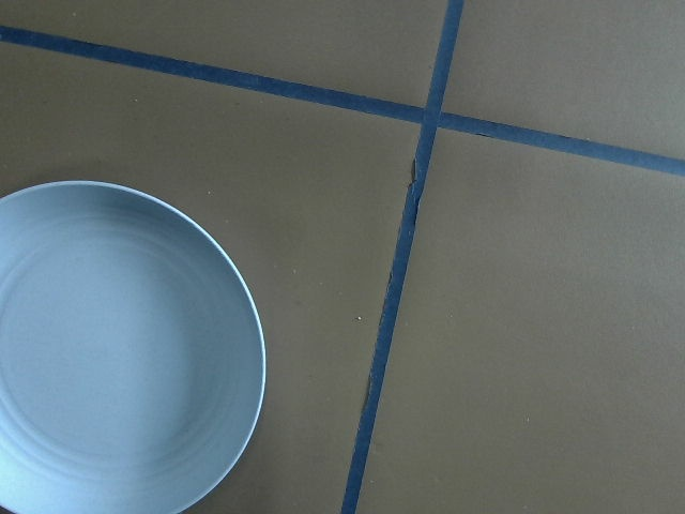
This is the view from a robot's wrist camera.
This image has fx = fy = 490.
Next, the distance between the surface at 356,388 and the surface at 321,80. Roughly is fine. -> The 3D distance between the surface at 356,388 and the surface at 321,80 comes to 21 cm.
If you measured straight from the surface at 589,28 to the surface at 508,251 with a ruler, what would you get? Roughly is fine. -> Between the surface at 589,28 and the surface at 508,251, the distance is 15 cm.
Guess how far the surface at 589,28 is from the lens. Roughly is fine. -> From the look of it, the surface at 589,28 is 32 cm from the camera.
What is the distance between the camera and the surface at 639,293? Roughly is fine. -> The surface at 639,293 lies at roughly 34 cm from the camera.
